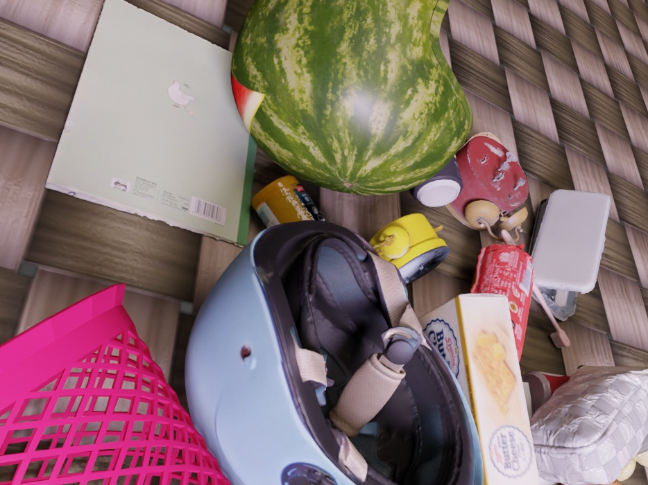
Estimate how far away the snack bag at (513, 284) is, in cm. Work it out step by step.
Opposite edges: (494, 244), (519, 358)
Physical span ≈ 14.0 cm
Span in pixels = √((519 - 494)² + (358 - 244)²) = 117 px
Focal length ≈ 640 px
Depth = focal length · physical span / span in pixels = 640 · 14.0 / 117 = 76.6 cm
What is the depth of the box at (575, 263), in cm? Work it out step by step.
Opposite edges: (583, 191), (559, 320)
Physical span ≈ 18.7 cm
Span in pixels = √((583 - 559)² + (320 - 191)²) = 131 px
Depth = focal length · physical span / span in pixels = 640 · 18.7 / 131 = 91.4 cm
